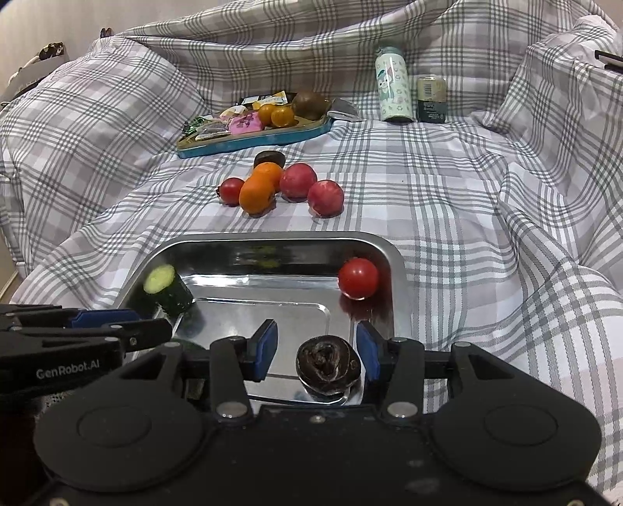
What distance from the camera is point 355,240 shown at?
0.247m

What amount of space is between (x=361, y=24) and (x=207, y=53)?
342 mm

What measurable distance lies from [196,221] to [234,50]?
0.431m

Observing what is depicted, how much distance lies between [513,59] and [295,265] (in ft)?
1.785

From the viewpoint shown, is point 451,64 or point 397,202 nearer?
point 397,202

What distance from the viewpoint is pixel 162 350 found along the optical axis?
0.260 feet

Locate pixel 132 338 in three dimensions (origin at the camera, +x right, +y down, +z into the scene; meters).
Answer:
(-0.104, 0.046, 0.134)

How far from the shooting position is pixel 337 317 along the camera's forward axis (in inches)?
9.04

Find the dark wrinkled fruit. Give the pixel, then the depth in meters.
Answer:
(327, 364), 0.178 meters

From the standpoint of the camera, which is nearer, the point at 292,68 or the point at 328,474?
the point at 328,474

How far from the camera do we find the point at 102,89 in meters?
0.405

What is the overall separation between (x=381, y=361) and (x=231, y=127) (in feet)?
1.646

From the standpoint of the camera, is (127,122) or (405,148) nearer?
(405,148)

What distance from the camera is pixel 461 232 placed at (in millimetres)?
250

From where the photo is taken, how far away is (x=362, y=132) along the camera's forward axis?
1.510 ft

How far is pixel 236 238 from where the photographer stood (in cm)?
26.7

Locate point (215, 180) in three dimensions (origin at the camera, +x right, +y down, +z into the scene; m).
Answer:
(-0.150, -0.110, 0.391)

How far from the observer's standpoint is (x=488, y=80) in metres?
0.409
